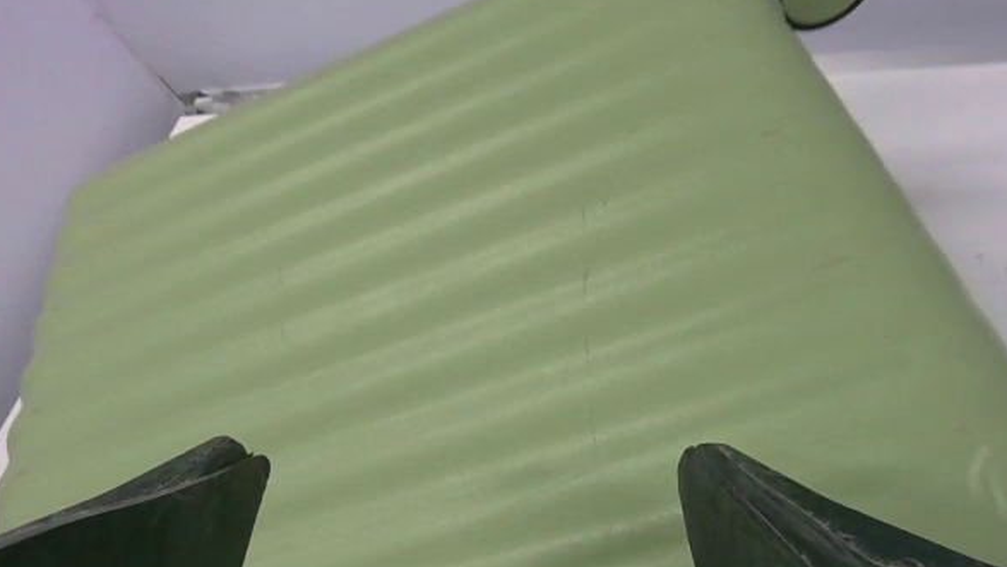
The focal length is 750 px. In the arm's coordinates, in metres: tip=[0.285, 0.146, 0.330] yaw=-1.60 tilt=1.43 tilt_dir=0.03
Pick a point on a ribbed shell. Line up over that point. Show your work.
Ribbed shell: pixel (531, 329)
Spot straight below the gripper: (580, 565)
Offset right in the image ≈ -0.012 m
Offset up in the image ≈ 0.087 m
Image right, in the arm's axes = (cos(yaw), sin(yaw)) = (cos(-1.60), sin(-1.60)) = (-0.029, -1.000)
Image up, in the arm's axes = (-sin(yaw), cos(yaw)) = (1.000, -0.029)
Move = offset right × image right + offset up × image up = -0.012 × (-0.029, -1.000) + 0.087 × (1.000, -0.029) = (0.087, 0.009) m
Goal = tip + move = (0.285, 0.146) + (0.087, 0.009) = (0.372, 0.155) m
Length of the move = √(0.087² + 0.009²) = 0.087 m
Lined up to begin with (within 0.02 m)? 0.087 ≥ 0.02, so no
